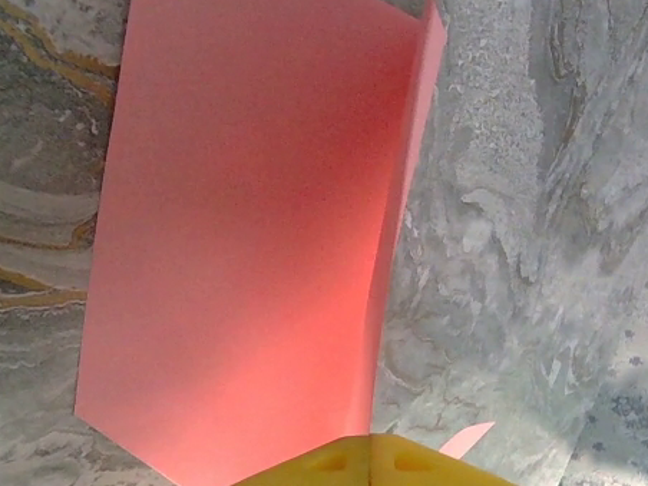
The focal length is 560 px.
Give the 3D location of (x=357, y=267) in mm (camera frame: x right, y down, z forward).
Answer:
(10, 7, 164)

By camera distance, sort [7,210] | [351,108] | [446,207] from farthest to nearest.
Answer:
[446,207]
[351,108]
[7,210]

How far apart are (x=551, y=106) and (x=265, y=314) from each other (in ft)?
0.55

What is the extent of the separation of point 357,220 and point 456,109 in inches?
2.29

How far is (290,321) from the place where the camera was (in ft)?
0.50

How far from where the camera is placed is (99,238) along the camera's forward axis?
0.11 meters

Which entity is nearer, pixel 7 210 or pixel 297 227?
pixel 7 210

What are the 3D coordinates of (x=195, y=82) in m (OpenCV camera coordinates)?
(-0.025, -0.031, 0.111)

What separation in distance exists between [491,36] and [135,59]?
0.419 feet

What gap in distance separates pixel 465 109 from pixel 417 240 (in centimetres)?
4.7

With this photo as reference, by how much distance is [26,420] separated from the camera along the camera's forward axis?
0.11 meters

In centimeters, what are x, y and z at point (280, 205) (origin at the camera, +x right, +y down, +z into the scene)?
(-1.0, -0.9, 13.6)

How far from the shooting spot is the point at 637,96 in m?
0.33

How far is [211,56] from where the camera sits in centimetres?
11.2

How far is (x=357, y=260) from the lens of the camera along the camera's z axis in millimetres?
163

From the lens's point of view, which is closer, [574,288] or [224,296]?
[224,296]

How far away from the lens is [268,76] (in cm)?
12.2

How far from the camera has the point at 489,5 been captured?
17.8 centimetres

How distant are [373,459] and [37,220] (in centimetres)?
6.9

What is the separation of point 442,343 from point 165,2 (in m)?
0.18

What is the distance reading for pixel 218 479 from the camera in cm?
15.4

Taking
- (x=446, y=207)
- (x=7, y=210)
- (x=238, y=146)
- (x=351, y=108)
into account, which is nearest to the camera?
(x=7, y=210)

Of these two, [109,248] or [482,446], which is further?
[482,446]
